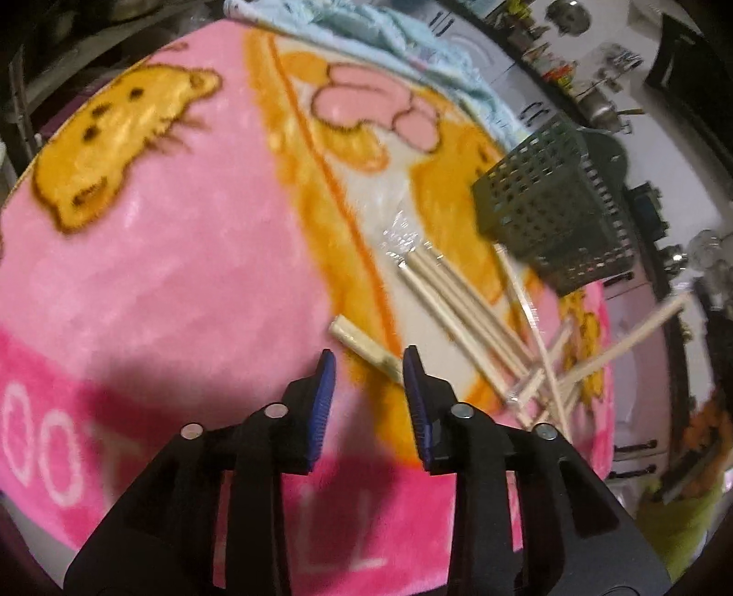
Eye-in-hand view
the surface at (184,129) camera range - 0.122 m
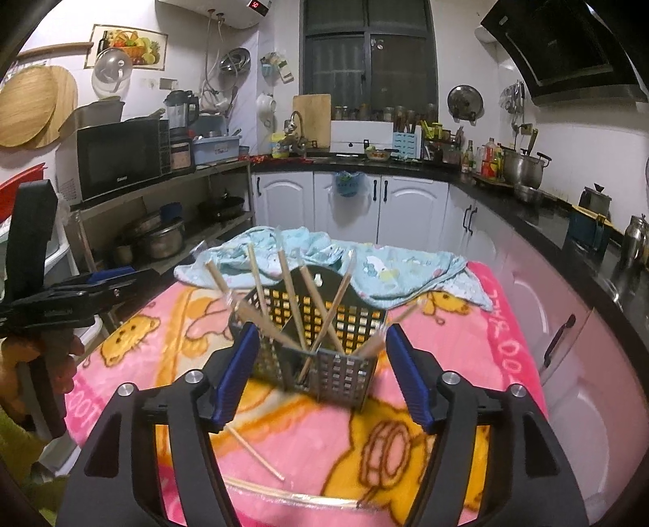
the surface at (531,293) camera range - 0.438 m
